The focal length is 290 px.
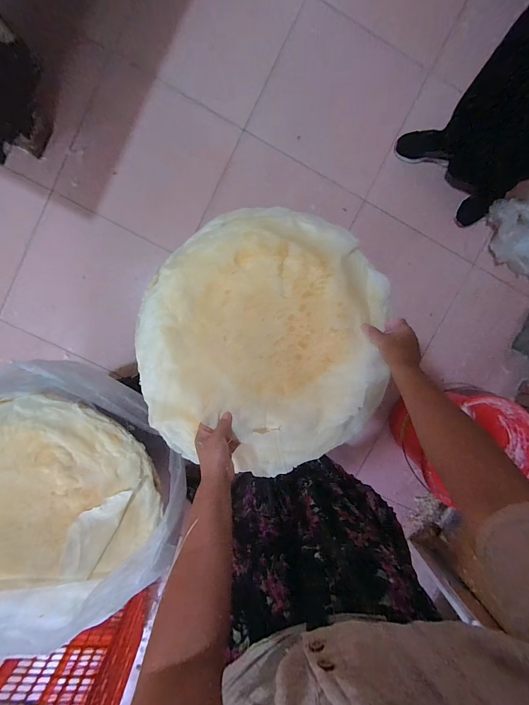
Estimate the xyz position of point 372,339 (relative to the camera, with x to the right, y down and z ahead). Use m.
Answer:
(0.219, -0.027, 0.589)

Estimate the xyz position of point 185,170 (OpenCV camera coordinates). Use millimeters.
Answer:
(-296, -679, 1078)

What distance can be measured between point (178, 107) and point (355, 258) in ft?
3.001

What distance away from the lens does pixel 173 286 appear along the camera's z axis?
1.874 ft

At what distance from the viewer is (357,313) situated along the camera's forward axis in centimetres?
58.8

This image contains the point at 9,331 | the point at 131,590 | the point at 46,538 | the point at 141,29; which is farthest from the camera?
the point at 9,331

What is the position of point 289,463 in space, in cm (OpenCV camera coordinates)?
(5.3, 23.5, 61.0)

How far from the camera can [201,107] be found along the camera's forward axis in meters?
1.011

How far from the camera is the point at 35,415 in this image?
0.588 metres

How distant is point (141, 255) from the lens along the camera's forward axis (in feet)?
3.490

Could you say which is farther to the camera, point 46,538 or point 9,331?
point 9,331

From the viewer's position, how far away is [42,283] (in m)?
1.063

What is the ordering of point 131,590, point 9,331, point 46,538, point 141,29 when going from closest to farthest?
point 131,590 < point 46,538 < point 141,29 < point 9,331

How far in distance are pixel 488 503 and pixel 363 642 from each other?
21.2 cm

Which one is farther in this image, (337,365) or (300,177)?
(300,177)

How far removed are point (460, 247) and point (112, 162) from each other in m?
1.368

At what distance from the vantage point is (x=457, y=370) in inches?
45.88

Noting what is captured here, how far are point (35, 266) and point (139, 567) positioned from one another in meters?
1.052

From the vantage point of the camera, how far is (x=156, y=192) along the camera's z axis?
1103 mm

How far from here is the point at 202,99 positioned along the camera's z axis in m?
0.998

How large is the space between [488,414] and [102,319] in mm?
1420

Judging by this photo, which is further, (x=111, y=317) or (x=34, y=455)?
(x=111, y=317)

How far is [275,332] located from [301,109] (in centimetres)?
91.9
